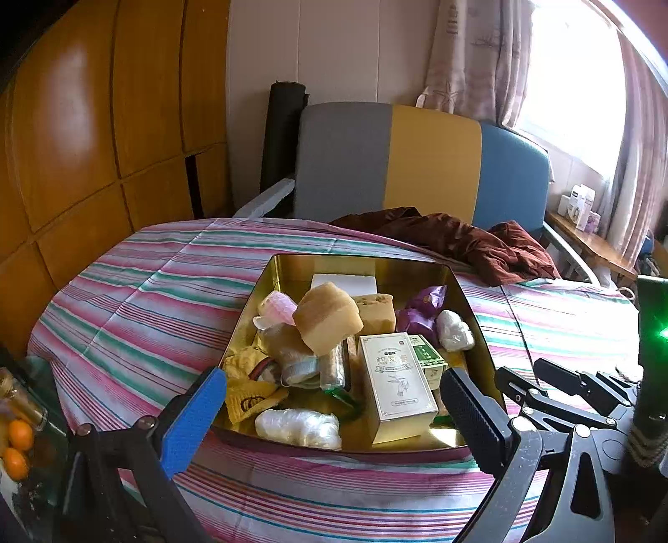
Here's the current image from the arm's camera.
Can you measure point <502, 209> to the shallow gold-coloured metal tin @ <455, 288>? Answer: 0.828 m
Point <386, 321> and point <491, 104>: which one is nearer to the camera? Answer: point <386, 321>
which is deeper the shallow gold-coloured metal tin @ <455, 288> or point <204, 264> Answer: point <204, 264>
